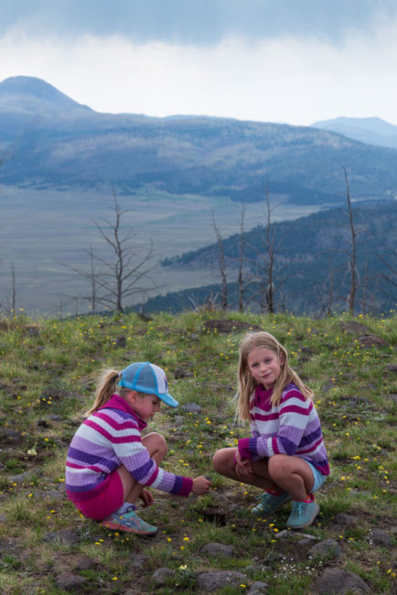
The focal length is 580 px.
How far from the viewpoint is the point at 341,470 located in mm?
5062

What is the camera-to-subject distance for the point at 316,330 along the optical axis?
9.52 meters

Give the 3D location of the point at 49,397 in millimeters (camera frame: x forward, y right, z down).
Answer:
(6824, -1758, 1185)

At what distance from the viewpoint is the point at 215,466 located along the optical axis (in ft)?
13.9

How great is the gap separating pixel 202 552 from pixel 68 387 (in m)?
4.07

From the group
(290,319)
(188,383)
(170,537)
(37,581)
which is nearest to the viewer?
(37,581)

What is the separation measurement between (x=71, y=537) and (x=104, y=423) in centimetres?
84

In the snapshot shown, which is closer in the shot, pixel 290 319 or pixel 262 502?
pixel 262 502

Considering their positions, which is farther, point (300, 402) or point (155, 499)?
point (155, 499)

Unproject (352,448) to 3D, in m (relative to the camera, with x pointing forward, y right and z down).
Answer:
(5.45, 1.45, 1.43)

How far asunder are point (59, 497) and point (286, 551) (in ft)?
5.99

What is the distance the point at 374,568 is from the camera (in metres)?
3.41

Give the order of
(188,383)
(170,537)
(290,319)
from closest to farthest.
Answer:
(170,537), (188,383), (290,319)

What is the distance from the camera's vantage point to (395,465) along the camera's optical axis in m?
5.05

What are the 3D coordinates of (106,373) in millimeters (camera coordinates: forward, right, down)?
(3920, -625, 513)

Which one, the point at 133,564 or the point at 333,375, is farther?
the point at 333,375

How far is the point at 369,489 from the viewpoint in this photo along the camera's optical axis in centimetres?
466

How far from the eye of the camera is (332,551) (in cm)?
357

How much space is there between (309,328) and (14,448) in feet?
18.2

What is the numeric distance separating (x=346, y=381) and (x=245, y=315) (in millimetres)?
3546

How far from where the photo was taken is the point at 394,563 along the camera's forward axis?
3.49 metres

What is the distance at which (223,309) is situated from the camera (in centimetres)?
1139

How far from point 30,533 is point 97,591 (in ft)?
2.84
